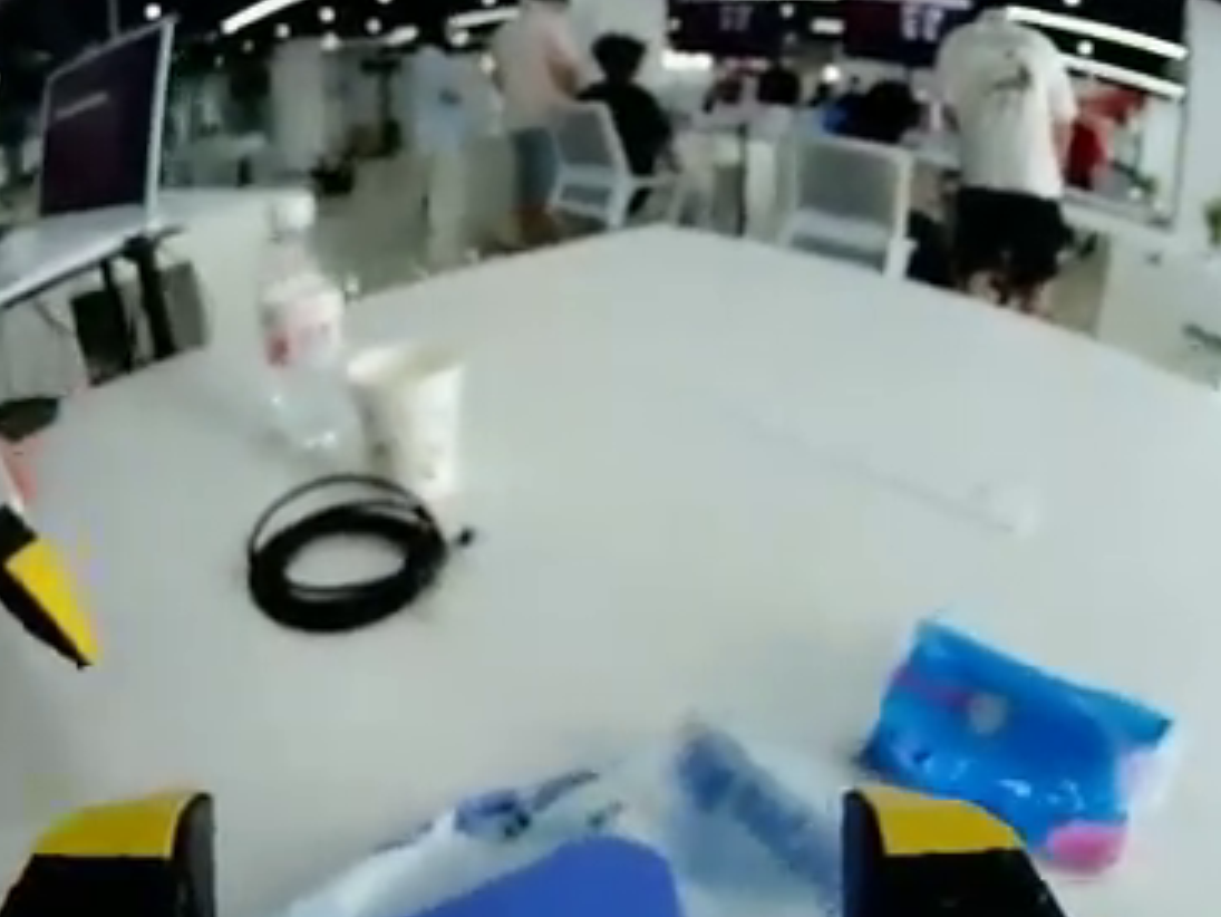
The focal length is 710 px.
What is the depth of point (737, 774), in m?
0.23
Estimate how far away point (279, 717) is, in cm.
28.5
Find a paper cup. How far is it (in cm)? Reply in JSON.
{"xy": [406, 386], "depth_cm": 39.0}
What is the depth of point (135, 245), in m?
0.67
